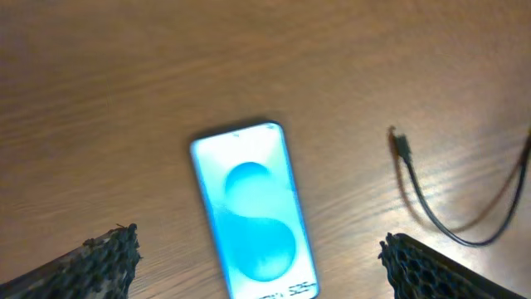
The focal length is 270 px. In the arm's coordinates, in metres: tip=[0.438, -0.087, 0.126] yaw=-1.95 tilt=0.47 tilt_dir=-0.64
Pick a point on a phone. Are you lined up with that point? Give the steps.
Phone: pixel (241, 158)
Where the gripper would land: (244, 189)
Offset right in the image ≈ -0.003 m
Offset up in the image ≈ 0.026 m
Image right, in the arm's axes = (cos(yaw), sin(yaw)) = (cos(-1.95), sin(-1.95)) = (-0.370, -0.929)
Image up, in the arm's axes = (-sin(yaw), cos(yaw)) = (0.929, -0.370)
Move = offset right × image right + offset up × image up = -0.003 × (-0.370, -0.929) + 0.026 × (0.929, -0.370) = (0.025, -0.007) m
Target = tip + move = (0.438, -0.087) + (0.025, -0.007) = (0.463, -0.094) m
Distance to move = √(0.025² + (-0.007)²) = 0.026 m
Lined up (within 0.02 m)? 0.026 ≥ 0.02, so no
